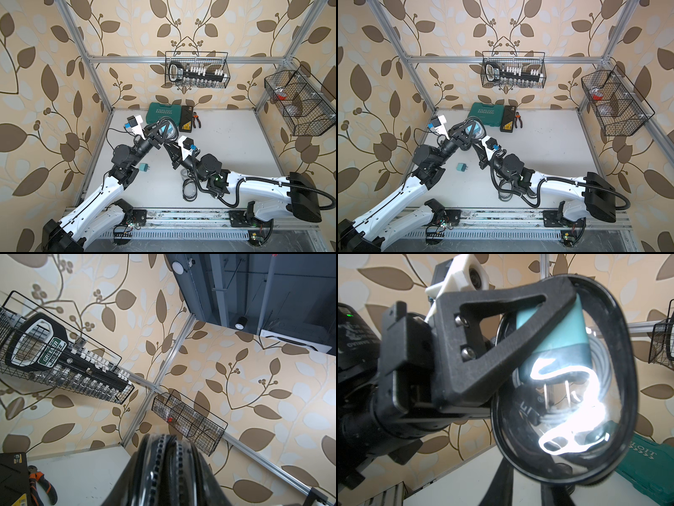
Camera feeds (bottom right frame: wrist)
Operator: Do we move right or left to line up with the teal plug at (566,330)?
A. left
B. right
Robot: B.
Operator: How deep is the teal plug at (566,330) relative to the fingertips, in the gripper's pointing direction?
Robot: 0.014 m
